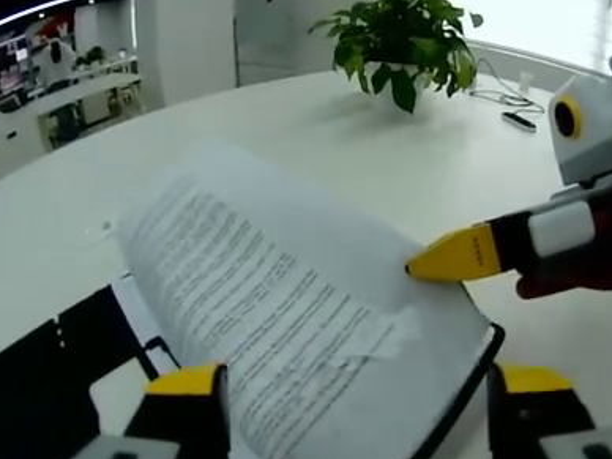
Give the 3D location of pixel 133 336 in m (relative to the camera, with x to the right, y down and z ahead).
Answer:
(-0.157, 0.095, 0.258)

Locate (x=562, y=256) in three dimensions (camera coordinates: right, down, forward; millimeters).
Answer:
(128, 15, 131)

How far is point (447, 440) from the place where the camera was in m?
0.175

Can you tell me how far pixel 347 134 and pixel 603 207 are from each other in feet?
1.835

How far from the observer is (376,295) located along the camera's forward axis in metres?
0.179

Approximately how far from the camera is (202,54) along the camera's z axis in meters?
2.488

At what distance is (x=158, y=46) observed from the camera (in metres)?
2.165

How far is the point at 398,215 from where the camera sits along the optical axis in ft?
1.300

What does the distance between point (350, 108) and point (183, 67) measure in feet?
7.309

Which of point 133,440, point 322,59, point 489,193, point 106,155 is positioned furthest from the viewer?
point 322,59

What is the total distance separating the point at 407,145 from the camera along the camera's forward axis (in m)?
0.584

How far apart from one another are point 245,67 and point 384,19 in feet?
10.262

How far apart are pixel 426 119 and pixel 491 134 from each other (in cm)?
16.2

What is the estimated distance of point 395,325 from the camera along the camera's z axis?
0.169 metres

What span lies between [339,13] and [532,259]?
2.736ft

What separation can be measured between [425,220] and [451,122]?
0.465 m

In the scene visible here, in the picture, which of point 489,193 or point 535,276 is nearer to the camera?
point 535,276

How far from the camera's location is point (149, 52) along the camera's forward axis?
2298 millimetres

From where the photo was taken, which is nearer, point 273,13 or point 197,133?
point 197,133

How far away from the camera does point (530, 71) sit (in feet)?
5.296

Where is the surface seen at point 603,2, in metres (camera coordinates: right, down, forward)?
(1.748, -1.405, 1.029)

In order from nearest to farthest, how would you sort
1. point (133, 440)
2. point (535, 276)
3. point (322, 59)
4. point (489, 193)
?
1. point (133, 440)
2. point (535, 276)
3. point (489, 193)
4. point (322, 59)
